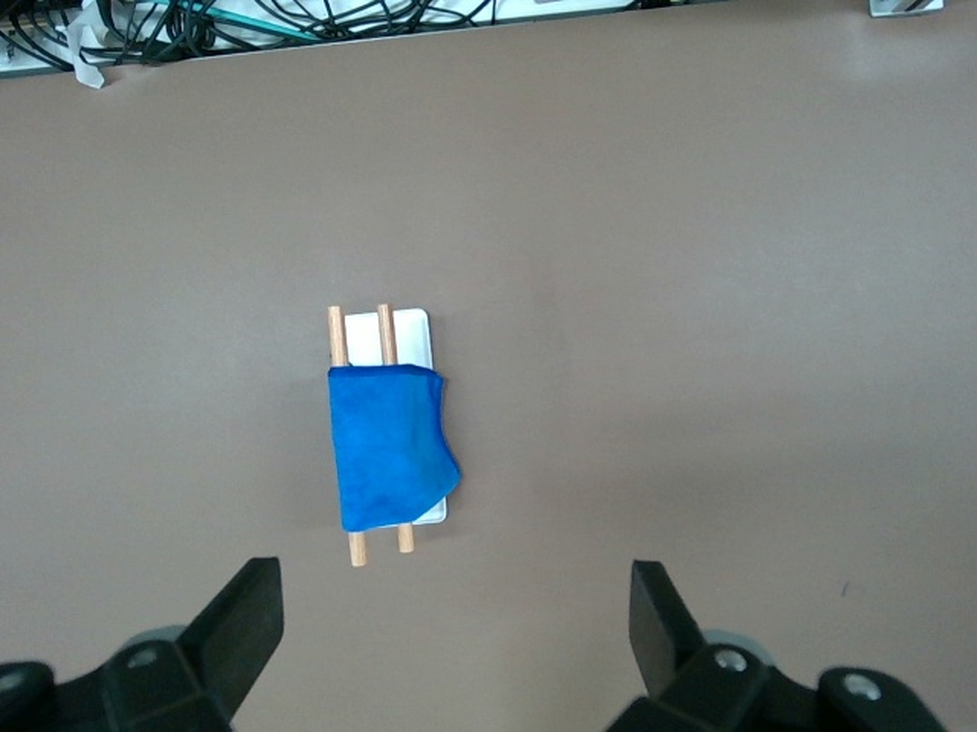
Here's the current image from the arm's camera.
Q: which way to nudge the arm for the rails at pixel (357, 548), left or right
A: left
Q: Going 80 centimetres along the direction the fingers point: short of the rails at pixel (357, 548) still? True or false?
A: false
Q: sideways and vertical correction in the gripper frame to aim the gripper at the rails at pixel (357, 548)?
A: 11.6 centimetres to the left, 13.5 centimetres down
